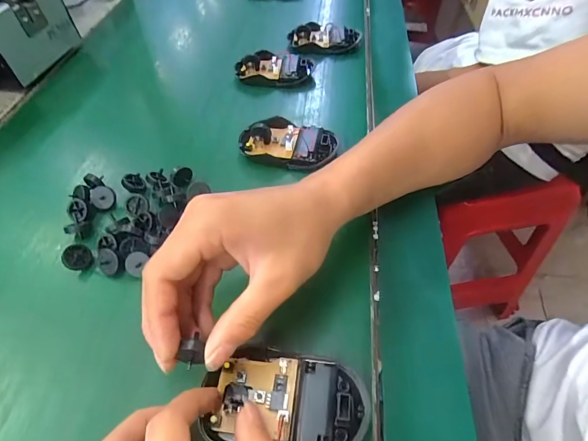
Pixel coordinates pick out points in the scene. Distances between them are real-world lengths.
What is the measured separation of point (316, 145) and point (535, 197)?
0.58m

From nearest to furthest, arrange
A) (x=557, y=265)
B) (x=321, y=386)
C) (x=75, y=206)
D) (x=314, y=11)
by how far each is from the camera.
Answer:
(x=321, y=386)
(x=75, y=206)
(x=314, y=11)
(x=557, y=265)

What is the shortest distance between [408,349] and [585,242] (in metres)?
1.25

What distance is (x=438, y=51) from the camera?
73.4 cm

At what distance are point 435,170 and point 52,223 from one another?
0.77 metres

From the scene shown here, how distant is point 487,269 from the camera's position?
3.610 ft

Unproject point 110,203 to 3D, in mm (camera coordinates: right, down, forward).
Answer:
(-160, -15, 318)

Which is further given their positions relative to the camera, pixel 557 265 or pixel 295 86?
pixel 557 265

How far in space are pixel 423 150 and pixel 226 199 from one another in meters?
0.17

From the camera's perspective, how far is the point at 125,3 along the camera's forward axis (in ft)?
2.09

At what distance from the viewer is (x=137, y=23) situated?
66.5 centimetres

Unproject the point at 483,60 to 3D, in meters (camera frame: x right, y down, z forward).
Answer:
(0.262, -0.222, 0.506)

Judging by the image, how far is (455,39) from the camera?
2.425ft

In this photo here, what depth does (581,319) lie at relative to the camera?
3.449 ft

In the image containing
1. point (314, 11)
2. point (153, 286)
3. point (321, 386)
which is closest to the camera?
point (153, 286)

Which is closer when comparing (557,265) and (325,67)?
(325,67)

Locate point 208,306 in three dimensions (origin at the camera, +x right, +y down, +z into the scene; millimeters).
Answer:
(-54, 54, 229)

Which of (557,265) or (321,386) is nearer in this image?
(321,386)

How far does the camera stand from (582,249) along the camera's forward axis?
3.829 feet

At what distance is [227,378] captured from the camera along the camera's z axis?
224 mm

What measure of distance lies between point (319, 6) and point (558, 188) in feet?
1.85

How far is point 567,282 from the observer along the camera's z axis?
1.11m

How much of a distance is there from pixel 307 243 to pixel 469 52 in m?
0.63
